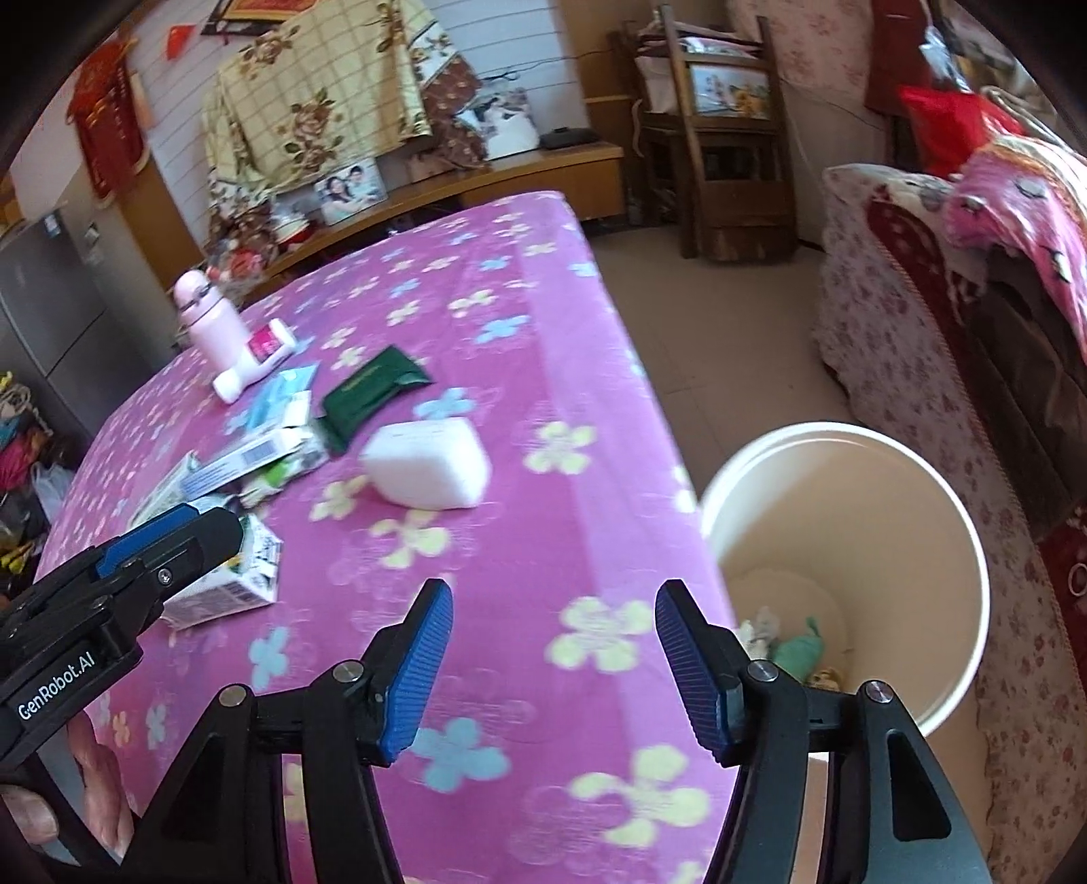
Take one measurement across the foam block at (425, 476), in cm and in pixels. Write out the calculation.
True size ≈ 4.8 cm
Endpoints: (420, 420), (428, 509)
Apparent size = sqrt((428 - 420)^2 + (509 - 420)^2) = 89 px
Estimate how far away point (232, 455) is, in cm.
23.7
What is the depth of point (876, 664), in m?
0.32
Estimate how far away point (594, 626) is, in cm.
17.1
